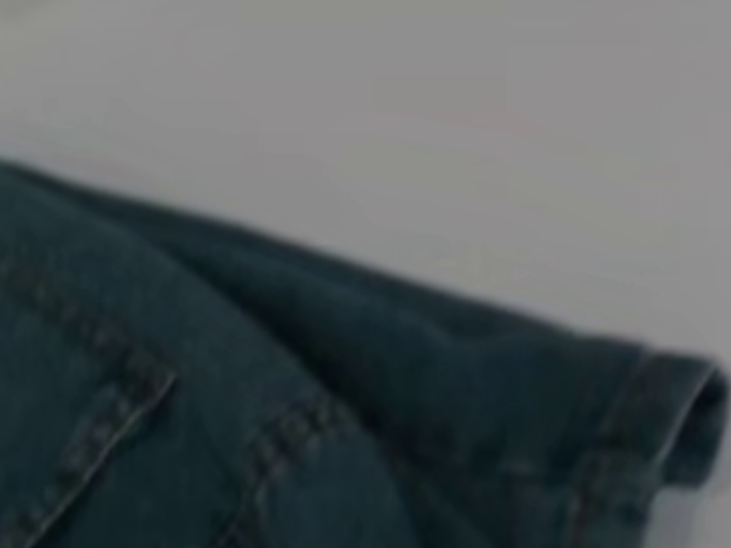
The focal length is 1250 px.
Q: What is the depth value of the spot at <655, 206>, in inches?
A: It's about 14.1in away.
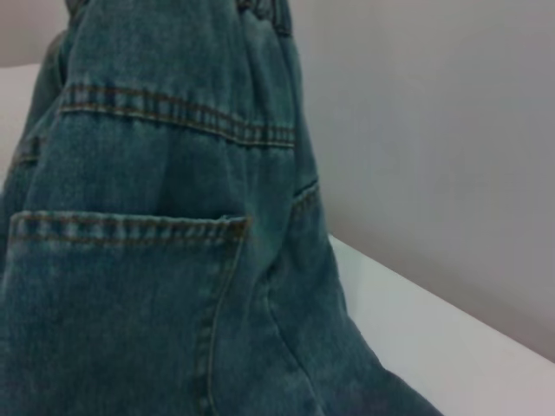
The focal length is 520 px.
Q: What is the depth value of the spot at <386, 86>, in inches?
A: It's about 14.6in away.
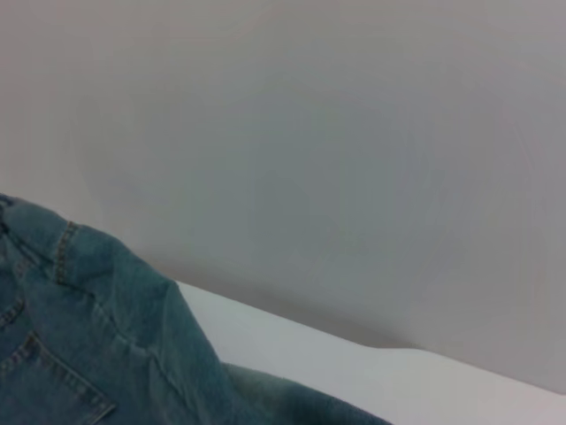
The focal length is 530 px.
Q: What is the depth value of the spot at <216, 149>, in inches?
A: It's about 21.4in away.
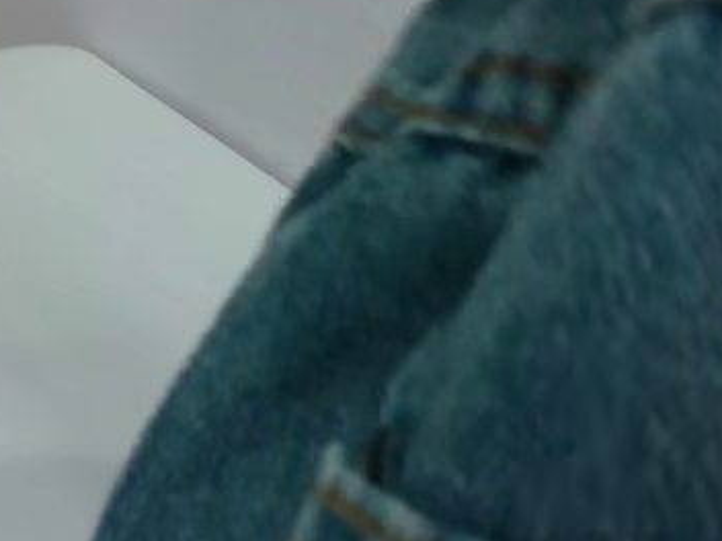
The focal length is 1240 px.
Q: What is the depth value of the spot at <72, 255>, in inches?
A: It's about 20.1in away.
